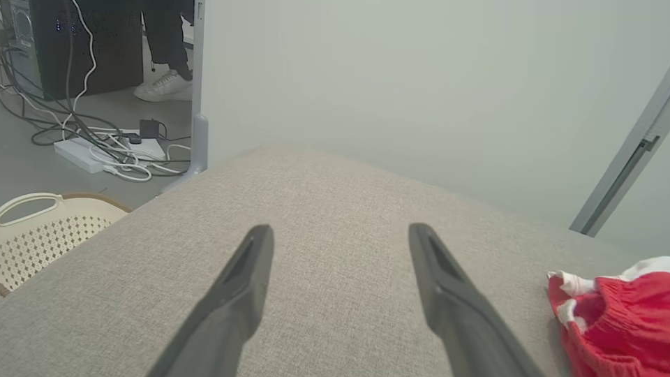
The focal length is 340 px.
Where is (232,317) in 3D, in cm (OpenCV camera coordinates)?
(-2.2, 2.8, 7.2)

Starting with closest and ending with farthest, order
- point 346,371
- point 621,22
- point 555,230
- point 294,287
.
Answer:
point 346,371
point 294,287
point 555,230
point 621,22

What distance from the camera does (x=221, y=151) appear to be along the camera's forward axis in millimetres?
930

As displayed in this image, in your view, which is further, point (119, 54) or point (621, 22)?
point (119, 54)

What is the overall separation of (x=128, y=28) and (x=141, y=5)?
0.14 meters

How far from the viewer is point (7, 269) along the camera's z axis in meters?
0.59

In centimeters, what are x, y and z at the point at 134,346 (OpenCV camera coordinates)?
(-12.2, 9.6, 20.3)

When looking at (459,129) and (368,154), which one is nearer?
(459,129)

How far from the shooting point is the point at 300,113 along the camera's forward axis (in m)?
0.82

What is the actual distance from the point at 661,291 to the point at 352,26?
0.67 m

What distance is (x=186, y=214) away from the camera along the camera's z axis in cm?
33.1

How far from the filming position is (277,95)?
2.694 ft

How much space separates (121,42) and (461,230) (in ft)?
6.14

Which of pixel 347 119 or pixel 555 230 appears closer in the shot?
pixel 555 230

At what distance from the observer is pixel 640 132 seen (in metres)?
0.64

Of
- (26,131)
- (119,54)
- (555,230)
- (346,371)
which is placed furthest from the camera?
(119,54)

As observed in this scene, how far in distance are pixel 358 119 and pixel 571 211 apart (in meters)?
0.51

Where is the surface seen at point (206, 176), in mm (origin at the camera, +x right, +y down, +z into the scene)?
(-154, -13, 417)

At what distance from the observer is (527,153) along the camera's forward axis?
70.3 cm

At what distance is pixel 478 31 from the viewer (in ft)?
2.15

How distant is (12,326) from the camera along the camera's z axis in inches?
8.18

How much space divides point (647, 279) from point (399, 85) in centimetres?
57.7

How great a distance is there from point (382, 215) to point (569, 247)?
0.24m
